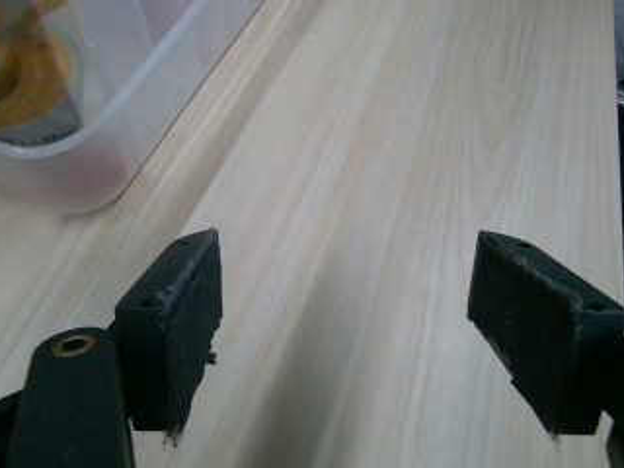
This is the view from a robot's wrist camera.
The real-world distance between pixel x=428, y=131 and pixel x=53, y=125 is approximately 16.3 centimetres.
The camera is separated from pixel x=309, y=248 by 17.6 centimetres.
From the lens, pixel x=176, y=422 is about 7.0 centimetres away.
Relative to the camera, pixel x=418, y=160 sits at a depth of 20.4 centimetres.
Measured point to point, pixel x=309, y=248 and pixel x=418, y=160 are 7.3 centimetres apart.
As far as I can tell, pixel x=125, y=180 is 16.8 centimetres from the camera.
